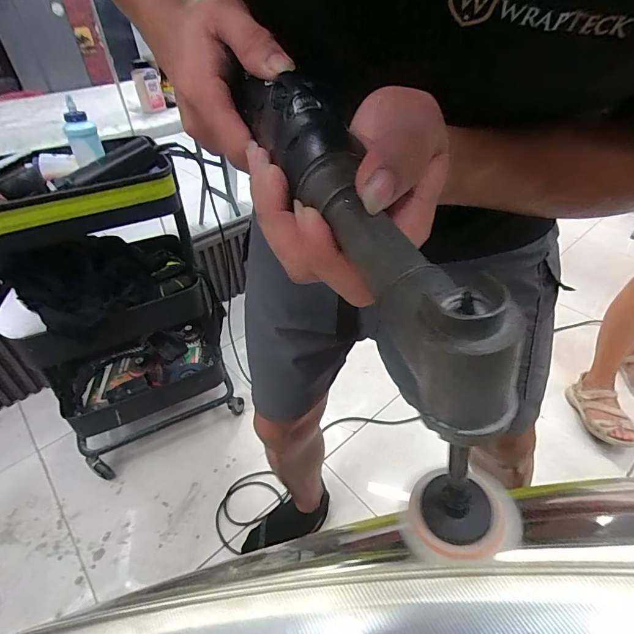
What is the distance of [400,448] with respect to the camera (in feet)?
3.745

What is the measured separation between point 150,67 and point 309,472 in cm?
134.6

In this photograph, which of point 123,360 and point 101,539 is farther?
point 123,360

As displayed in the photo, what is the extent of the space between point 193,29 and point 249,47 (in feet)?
0.148

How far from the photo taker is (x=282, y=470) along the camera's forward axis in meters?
0.771

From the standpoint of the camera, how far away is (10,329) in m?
0.774

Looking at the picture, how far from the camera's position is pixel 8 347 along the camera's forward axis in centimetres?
125.8

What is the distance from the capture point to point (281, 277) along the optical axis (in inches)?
19.84

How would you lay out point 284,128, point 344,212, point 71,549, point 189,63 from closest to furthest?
point 344,212, point 284,128, point 189,63, point 71,549

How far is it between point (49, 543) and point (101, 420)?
1.024ft

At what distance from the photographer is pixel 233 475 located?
108.5 centimetres

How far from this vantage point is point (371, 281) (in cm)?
14.3

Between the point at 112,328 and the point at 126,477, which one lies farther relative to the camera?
the point at 126,477

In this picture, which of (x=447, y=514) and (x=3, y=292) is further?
(x=3, y=292)

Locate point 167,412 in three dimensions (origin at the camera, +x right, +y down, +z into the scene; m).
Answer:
(-0.438, 0.278, 1.136)

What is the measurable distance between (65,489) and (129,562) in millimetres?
310

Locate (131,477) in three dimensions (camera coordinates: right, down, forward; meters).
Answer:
(-0.525, 0.454, 1.097)

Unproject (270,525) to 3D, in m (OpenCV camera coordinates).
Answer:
(-0.113, 0.509, 0.947)

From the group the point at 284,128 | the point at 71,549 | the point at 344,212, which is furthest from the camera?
the point at 71,549

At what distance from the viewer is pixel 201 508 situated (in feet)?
3.371

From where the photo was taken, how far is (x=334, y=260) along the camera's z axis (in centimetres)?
16.1

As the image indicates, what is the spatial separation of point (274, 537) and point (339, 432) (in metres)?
0.359

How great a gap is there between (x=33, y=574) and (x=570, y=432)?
4.878ft
